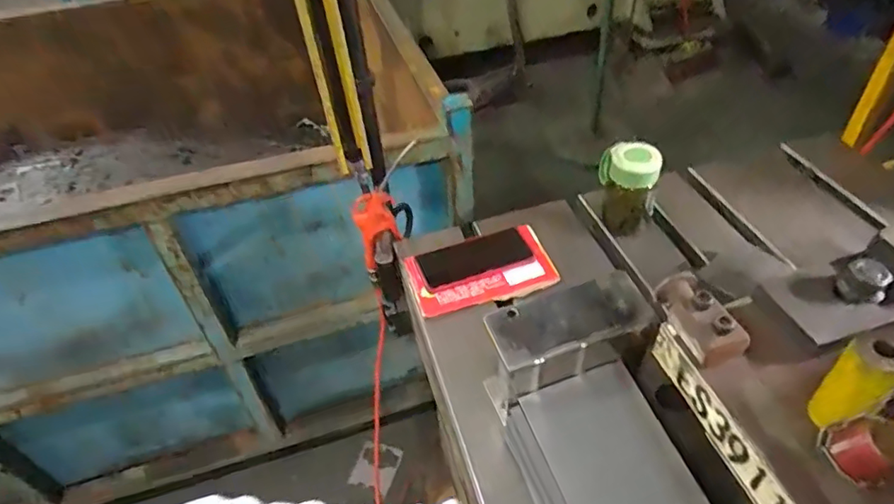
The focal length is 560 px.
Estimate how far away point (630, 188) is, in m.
0.783
